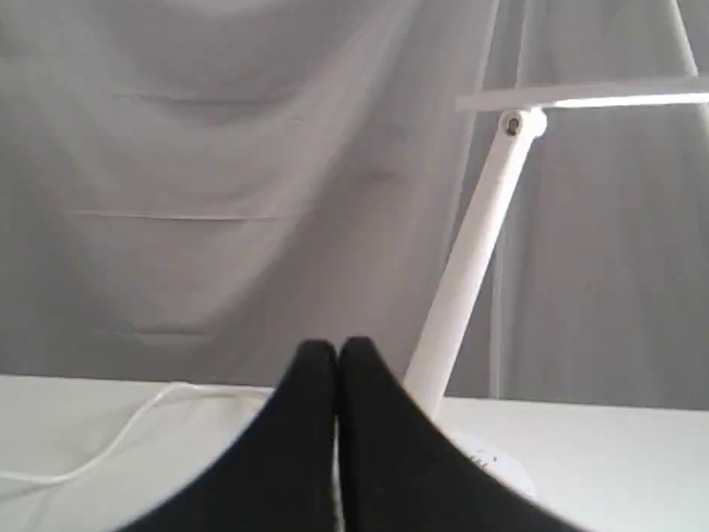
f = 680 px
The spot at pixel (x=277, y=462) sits eight centimetres from the camera.
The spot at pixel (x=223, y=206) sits one hundred fifty centimetres from the camera.
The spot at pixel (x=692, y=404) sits one hundred fifty-seven centimetres from the camera.
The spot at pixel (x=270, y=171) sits one hundred forty-eight centimetres from the camera.
